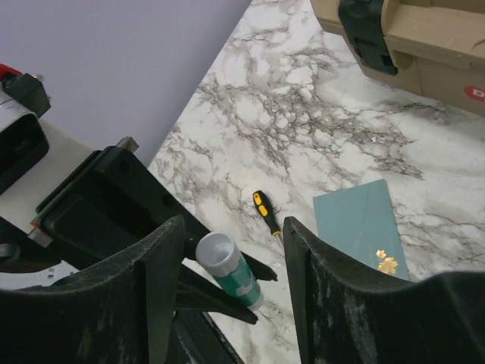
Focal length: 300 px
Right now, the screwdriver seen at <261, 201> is 356 mm from the gripper tips.
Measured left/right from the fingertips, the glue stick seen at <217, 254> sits 8 mm left.
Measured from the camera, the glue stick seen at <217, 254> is 153 mm away.
